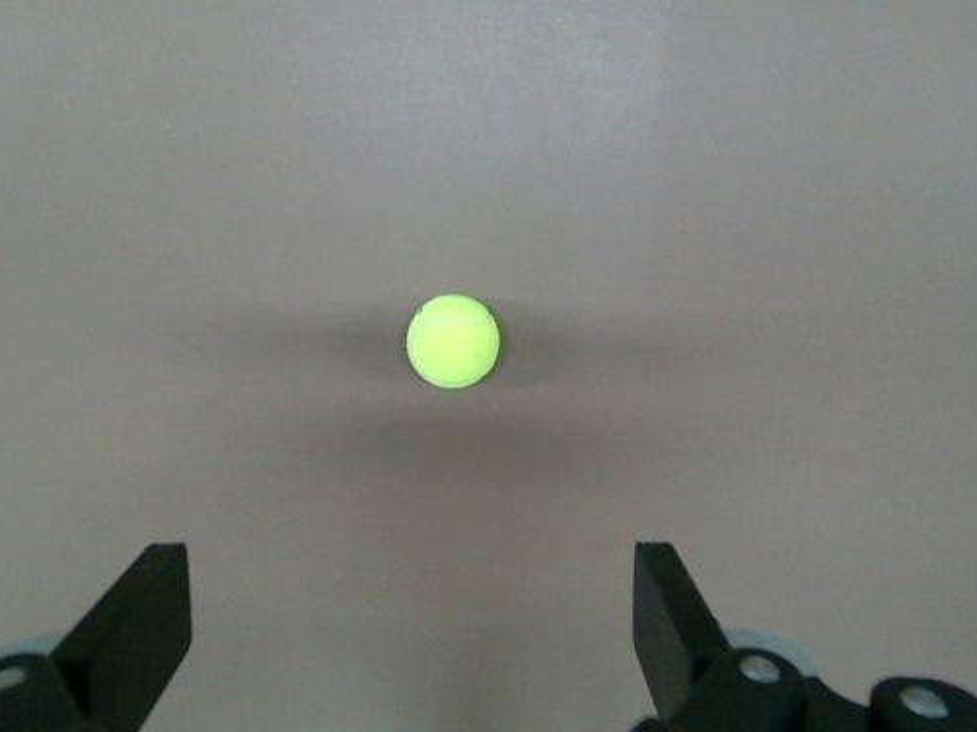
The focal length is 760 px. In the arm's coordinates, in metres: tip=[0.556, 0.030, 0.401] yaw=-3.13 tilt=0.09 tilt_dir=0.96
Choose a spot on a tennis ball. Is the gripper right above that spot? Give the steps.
Tennis ball: at (452, 331)
Spot straight below the gripper: (475, 270)
Offset right in the image ≈ -0.011 m
Offset up in the image ≈ -0.020 m
Image right, in the arm's axes = (cos(yaw), sin(yaw)) = (cos(-3.13), sin(-3.13)) = (-1.000, -0.012)
Image up, in the arm's axes = (-sin(yaw), cos(yaw)) = (0.012, -1.000)
Move = offset right * image right + offset up * image up = -0.011 * (-1.000, -0.012) + (-0.020) * (0.012, -1.000) = (0.011, 0.020) m
Target = tip + move = (0.556, 0.030) + (0.011, 0.020) = (0.567, 0.050) m
Length of the move = sqrt(0.011^2 + 0.020^2) = 0.023 m
Lined up (within 0.02 m)? 0.023 >= 0.02, so no
